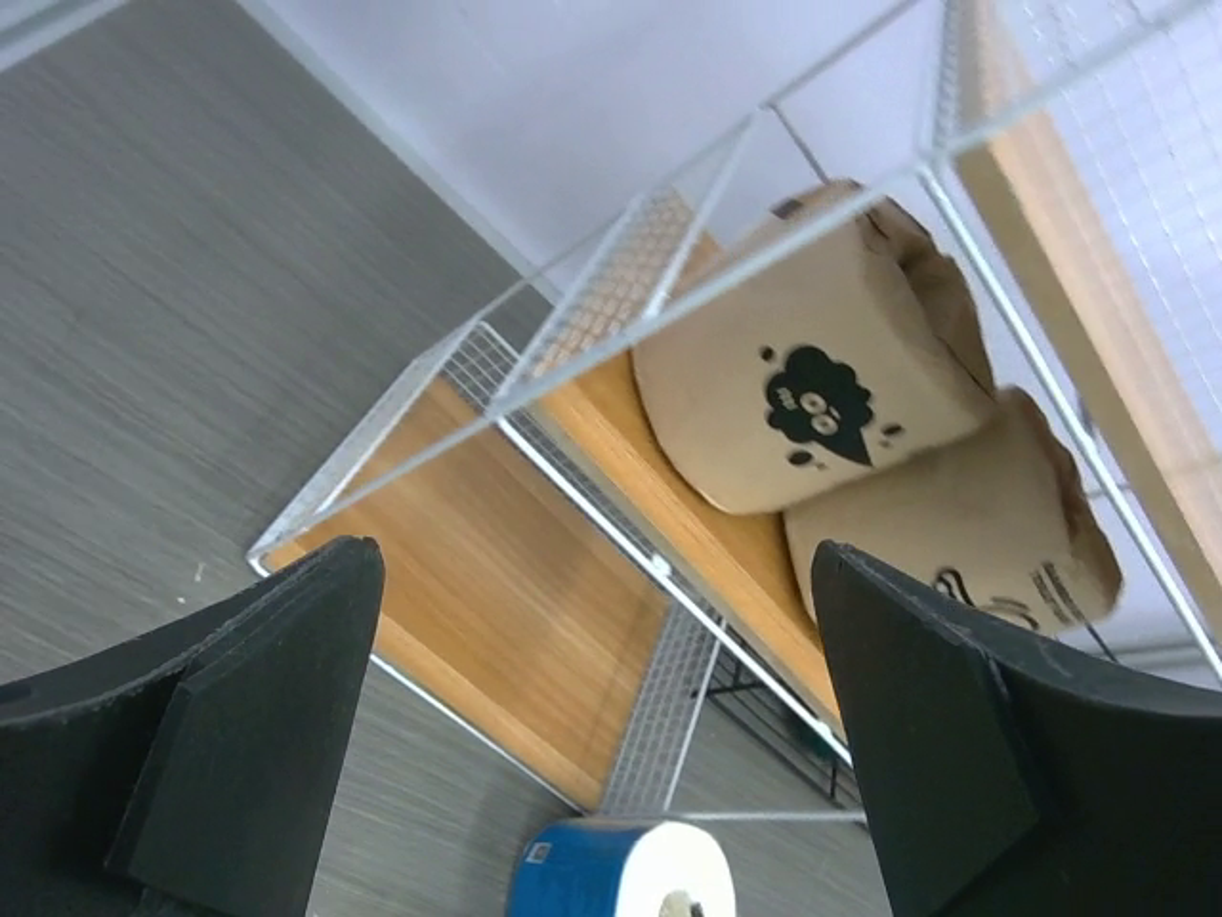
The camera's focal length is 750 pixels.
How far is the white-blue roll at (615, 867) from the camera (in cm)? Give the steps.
Real span ≈ 13.4 cm
Edges: (518, 867), (728, 867)
Apparent span = 728 − 518 = 210 px
Depth = focal length × real span ÷ apparent span = 750 × 13.4 ÷ 210 = 47.9 cm
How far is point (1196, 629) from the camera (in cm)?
23.6
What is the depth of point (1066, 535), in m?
0.281
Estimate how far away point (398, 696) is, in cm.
46.6
